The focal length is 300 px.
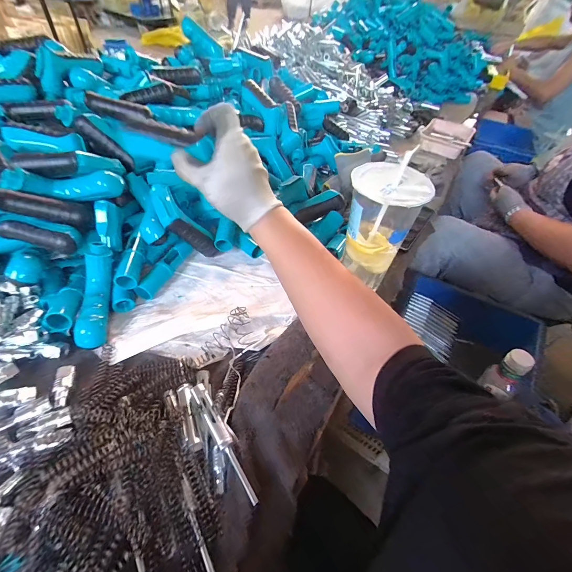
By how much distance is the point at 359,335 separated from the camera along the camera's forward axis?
0.316 meters

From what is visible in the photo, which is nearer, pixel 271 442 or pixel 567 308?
pixel 271 442

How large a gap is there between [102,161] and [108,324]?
25.2 cm

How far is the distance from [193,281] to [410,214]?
34.6 cm

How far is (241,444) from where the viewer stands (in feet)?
1.037

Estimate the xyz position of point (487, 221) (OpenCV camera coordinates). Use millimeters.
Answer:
(816, -261, 1216)

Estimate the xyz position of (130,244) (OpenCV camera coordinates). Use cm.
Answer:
(-25.3, -6.8, 48.8)

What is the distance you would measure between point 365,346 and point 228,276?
284 millimetres

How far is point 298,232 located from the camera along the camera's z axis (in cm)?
31.9

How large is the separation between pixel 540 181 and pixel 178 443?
1.405 meters

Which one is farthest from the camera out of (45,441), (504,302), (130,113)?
(504,302)

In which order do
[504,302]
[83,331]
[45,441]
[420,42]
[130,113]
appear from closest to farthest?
[45,441] → [83,331] → [130,113] → [504,302] → [420,42]

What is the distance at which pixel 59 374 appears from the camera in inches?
14.38

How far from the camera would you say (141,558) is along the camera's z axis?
0.854 feet

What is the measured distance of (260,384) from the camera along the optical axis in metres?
0.346

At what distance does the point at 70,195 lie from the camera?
0.449 meters

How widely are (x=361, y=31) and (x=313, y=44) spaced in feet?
2.859

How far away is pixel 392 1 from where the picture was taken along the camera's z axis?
1828 mm

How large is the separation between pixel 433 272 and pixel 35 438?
3.277 ft

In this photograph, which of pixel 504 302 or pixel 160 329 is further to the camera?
pixel 504 302

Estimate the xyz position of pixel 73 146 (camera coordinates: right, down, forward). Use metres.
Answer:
(-0.345, -0.227, 0.486)

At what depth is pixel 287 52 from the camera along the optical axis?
1009 millimetres

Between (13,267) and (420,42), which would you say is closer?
(13,267)
